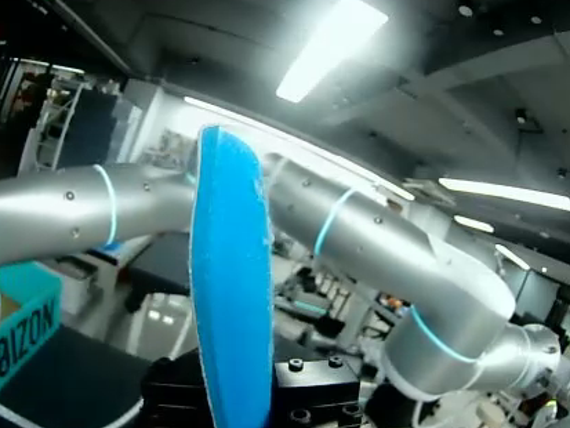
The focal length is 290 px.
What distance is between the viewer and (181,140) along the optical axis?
4613 mm

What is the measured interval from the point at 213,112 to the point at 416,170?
3.811 meters

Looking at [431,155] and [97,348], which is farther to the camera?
[431,155]

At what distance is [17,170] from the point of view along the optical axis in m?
2.860

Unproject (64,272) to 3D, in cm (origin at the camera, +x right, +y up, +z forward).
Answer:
(-109.8, -28.4, 113.5)

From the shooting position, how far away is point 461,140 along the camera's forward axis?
326.4 centimetres

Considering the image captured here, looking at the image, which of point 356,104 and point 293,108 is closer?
point 356,104

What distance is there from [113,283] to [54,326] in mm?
717

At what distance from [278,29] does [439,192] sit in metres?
3.983

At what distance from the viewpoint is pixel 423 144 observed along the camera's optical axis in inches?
158.34

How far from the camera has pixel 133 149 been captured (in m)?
4.483

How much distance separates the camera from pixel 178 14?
9.640ft

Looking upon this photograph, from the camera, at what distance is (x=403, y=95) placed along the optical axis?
282.5cm

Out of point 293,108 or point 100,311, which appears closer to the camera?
point 100,311

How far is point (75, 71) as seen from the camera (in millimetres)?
3465

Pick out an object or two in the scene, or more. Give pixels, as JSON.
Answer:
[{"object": "insole", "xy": [228, 345]}]

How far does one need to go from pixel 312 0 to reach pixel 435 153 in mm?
3034

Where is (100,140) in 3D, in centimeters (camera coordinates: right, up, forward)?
(-111.7, 47.5, 149.3)
